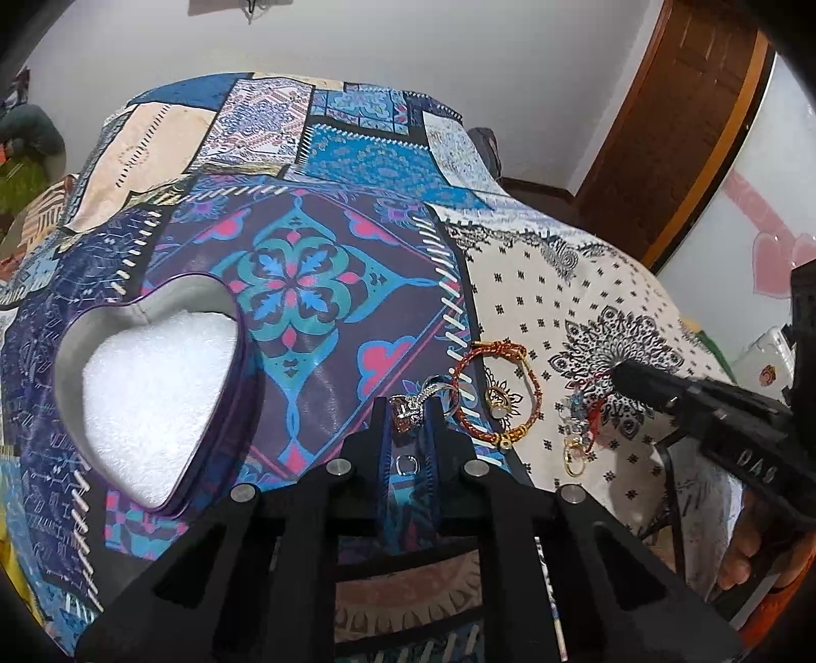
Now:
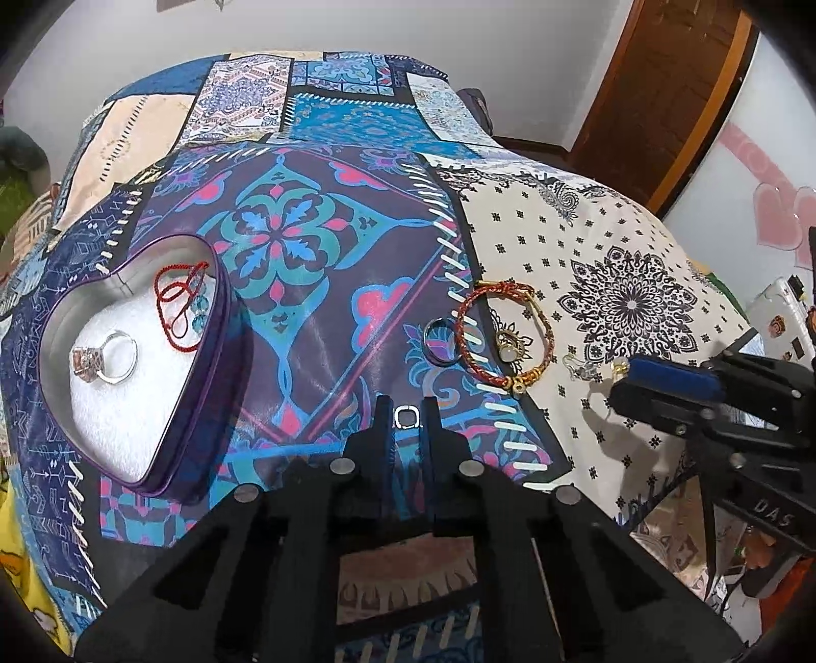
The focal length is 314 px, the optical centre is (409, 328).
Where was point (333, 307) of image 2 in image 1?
[340, 358]
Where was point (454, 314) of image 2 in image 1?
[451, 371]
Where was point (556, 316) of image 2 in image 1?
[545, 376]
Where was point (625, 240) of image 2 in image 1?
[620, 301]
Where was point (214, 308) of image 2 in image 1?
[235, 351]
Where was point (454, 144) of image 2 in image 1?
[463, 191]
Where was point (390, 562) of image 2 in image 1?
[379, 591]
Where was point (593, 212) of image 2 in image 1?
[591, 272]
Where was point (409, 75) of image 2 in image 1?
[425, 114]
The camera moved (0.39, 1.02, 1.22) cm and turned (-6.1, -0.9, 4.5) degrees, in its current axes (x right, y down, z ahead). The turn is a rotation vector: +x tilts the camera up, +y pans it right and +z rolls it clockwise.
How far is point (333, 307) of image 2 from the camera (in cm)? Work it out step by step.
In image 1: (340, 358)
Lens distortion: small
Corrected for the turn = (340, 358) rotated by (6.1, 0.9, -4.5) degrees = (347, 330)
Shift in y = 330 - 307 = 23 px
Pixels from centre = 330 - 328 = 2 px
Depth = (focal length · move down - pixels from centre · move ahead) / shift = (314 · 1.02 - 2 · 1.22) / 23 = (320.28 - 2.44) / 23 = 317.84 / 23 = 13.8 cm
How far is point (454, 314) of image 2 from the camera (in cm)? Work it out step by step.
In image 1: (451, 371)
Lens distortion: small
Corrected for the turn = (451, 371) rotated by (6.1, 0.9, -4.5) degrees = (458, 334)
Shift in y = 334 - 314 = 20 px
Pixels from centre = 334 - 328 = 6 px
Depth = (focal length · move down - pixels from centre · move ahead) / shift = (314 · 1.02 - 6 · 1.22) / 20 = (320.28 - 7.32) / 20 = 312.96 / 20 = 15.6 cm
